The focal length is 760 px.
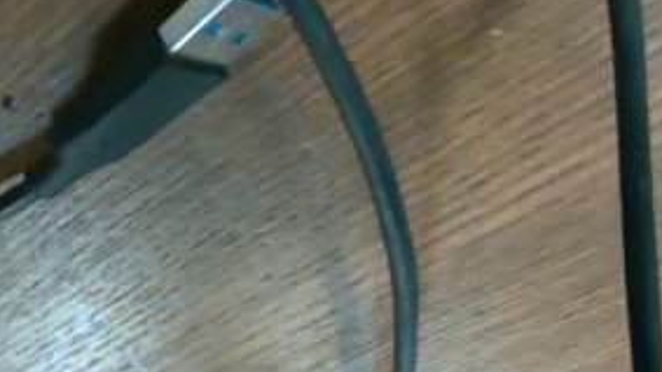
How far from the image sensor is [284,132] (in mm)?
124

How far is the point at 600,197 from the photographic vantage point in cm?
12.7

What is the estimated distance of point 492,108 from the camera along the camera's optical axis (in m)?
0.119

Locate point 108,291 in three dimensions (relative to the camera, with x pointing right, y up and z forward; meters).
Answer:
(-0.043, -0.020, 0.145)

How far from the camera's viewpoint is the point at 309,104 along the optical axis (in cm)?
12.1

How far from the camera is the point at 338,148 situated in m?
0.125

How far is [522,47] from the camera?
11.4 centimetres

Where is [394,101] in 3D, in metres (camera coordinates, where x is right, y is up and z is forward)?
(0.010, 0.013, 0.120)

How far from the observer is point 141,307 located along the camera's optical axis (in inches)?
5.80

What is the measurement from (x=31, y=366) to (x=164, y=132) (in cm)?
6.7

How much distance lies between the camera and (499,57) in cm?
11.5

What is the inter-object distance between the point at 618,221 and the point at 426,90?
0.137ft

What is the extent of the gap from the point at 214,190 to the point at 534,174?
2.13 inches

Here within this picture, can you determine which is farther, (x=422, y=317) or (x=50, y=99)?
(x=422, y=317)

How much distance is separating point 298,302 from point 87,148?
0.049 metres

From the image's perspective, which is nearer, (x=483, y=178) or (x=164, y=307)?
(x=483, y=178)

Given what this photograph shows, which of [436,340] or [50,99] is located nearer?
[50,99]

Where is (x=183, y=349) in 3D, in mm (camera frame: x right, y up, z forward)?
(-30, -33, 153)

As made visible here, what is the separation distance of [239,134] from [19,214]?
0.045m

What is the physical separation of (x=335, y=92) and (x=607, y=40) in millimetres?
41

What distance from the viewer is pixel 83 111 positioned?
12.2 centimetres
